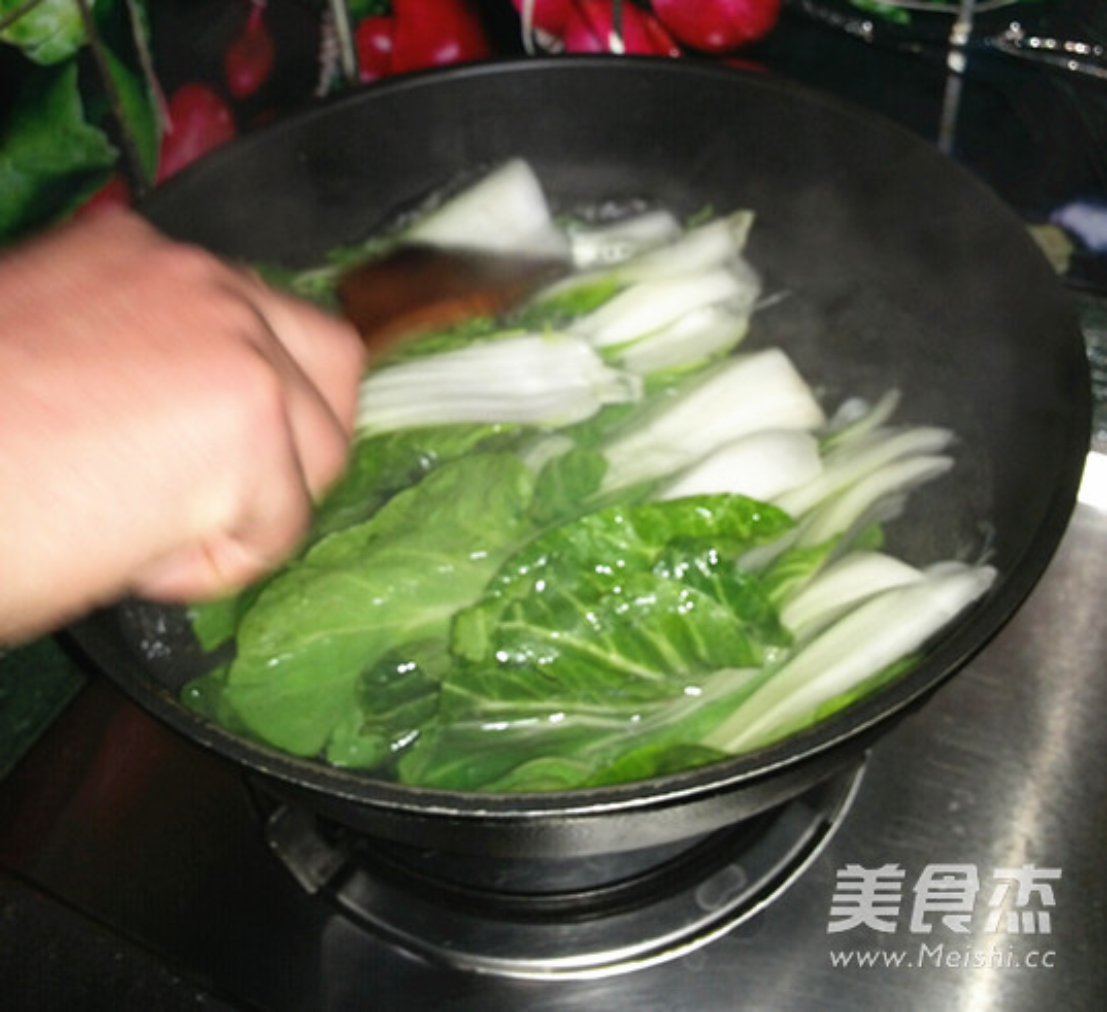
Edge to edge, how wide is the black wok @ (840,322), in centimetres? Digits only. 33.8
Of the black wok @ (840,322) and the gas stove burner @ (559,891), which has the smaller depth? gas stove burner
